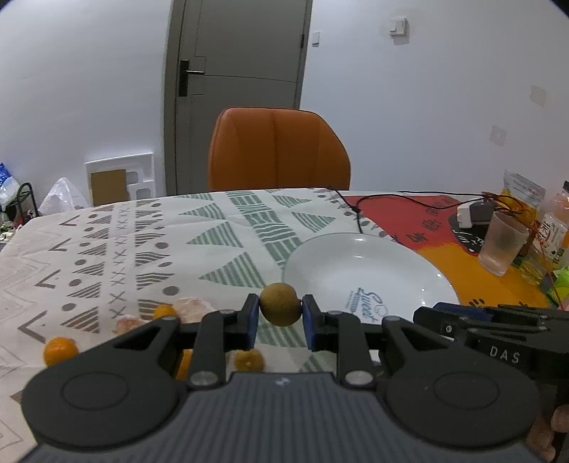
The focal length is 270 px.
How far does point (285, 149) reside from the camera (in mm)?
810

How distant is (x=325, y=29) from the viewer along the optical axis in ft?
3.975

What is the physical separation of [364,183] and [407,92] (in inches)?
19.46

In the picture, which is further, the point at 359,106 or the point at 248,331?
the point at 359,106

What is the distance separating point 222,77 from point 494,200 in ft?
5.024

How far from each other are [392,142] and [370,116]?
0.189 m

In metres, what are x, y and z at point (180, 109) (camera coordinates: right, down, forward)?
(-0.614, -0.773, 1.379)

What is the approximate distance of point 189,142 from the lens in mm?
1508

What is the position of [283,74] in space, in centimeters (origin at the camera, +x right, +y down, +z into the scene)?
(1.4, -106.9, 150.4)

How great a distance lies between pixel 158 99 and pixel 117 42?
0.489 meters

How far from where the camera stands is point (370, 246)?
0.345 metres

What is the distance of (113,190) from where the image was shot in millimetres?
1388

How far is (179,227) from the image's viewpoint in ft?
1.268

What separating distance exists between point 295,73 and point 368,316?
1724 millimetres

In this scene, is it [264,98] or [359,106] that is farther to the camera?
[264,98]

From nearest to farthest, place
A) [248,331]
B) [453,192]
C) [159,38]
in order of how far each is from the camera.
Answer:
1. [248,331]
2. [453,192]
3. [159,38]

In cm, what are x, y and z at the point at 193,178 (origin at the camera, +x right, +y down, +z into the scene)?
(-57.6, -38.8, 163.3)

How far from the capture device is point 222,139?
25.97 inches

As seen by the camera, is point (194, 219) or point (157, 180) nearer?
point (194, 219)

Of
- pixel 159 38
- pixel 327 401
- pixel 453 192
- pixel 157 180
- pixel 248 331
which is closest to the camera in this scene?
pixel 327 401

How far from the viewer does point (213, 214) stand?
42.7cm

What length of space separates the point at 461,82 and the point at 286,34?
122.8 cm

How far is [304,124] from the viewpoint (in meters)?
0.810
